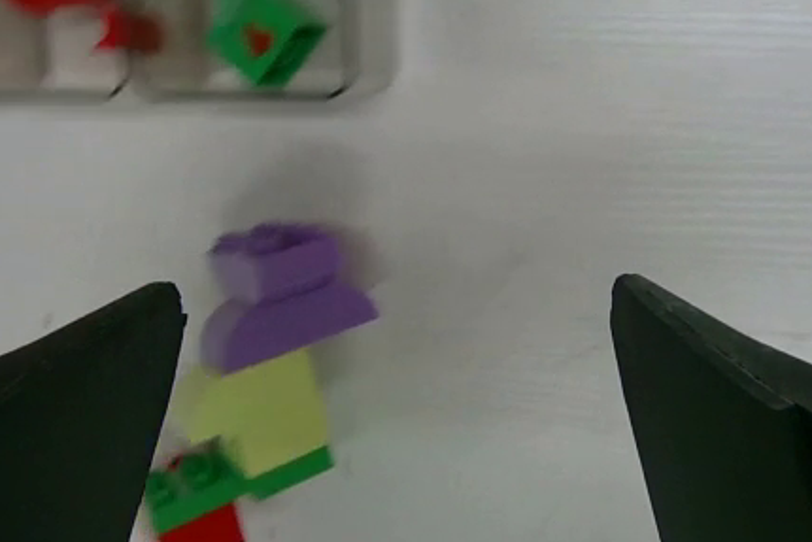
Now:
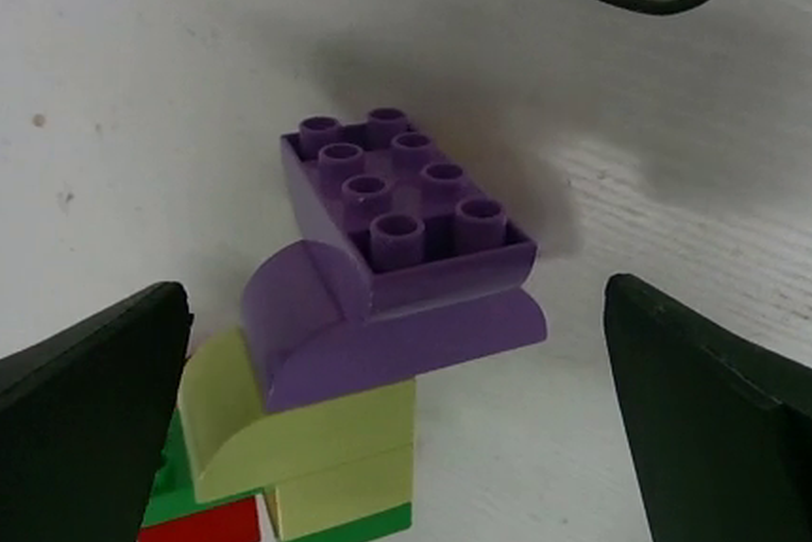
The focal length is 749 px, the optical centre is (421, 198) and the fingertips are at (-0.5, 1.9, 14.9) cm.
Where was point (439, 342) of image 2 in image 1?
[314, 323]
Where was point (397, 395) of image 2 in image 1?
[299, 362]
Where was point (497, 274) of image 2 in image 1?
[326, 256]
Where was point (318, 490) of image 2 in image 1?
[265, 436]
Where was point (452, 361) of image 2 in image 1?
[325, 334]
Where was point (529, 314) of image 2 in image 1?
[362, 303]
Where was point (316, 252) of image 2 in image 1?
[236, 298]
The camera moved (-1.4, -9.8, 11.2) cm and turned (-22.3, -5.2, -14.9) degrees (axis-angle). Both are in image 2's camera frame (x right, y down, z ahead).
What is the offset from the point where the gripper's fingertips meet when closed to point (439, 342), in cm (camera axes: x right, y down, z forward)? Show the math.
Match in image 1: (314, 323)
Lens distortion: small
Without the rotation = (314, 323) rotated by (22.3, 5.2, 14.9) degrees = (391, 7)
Parallax in y = 7 − 342 = -335 px
Pixels from centre = 7 − 198 = -191 px
Depth = (focal length × move down − pixels from centre × move ahead) / parallax = (749 × (-9.8) − (-191) × 11.2) / (-335) = (-7340.2 − (-2139.2)) / (-335) = -5201 / (-335) = 15.5 cm
Right of the camera = (x − centre x) × depth / focal length = (439 − 421) × 15.5 / 749 = 0.4 cm
Down from the camera = (y − centre y) × depth / focal length = (342 − 198) × 15.5 / 749 = 3.0 cm
From the fingertips = (right, down, depth) − fingertips = (0.4, 3.0, 15.5) − (-0.5, 1.9, 14.9) = (0.9, 1.1, 0.6) cm
Would the fingertips close on that exact spot? maybe
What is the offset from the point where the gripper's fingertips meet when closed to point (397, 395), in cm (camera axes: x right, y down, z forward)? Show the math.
Match in image 1: (299, 362)
Lens distortion: small
Without the rotation = (299, 362) rotated by (22.3, 5.2, 14.9) degrees = (369, 42)
Parallax in y = 42 − 395 = -353 px
Pixels from centre = 42 − 198 = -156 px
Depth = (focal length × move down − pixels from centre × move ahead) / parallax = (749 × (-9.8) − (-156) × 11.2) / (-353) = (-7340.2 − (-1747.2)) / (-353) = -5593 / (-353) = 15.8 cm
Right of the camera = (x − centre x) × depth / focal length = (397 − 421) × 15.8 / 749 = -0.5 cm
Down from the camera = (y − centre y) × depth / focal length = (395 − 198) × 15.8 / 749 = 4.2 cm
From the fingertips = (right, down, depth) − fingertips = (-0.5, 4.2, 15.8) − (-0.5, 1.9, 14.9) = (0.0, 2.3, 0.9) cm
Would the fingertips close on that exact spot? no
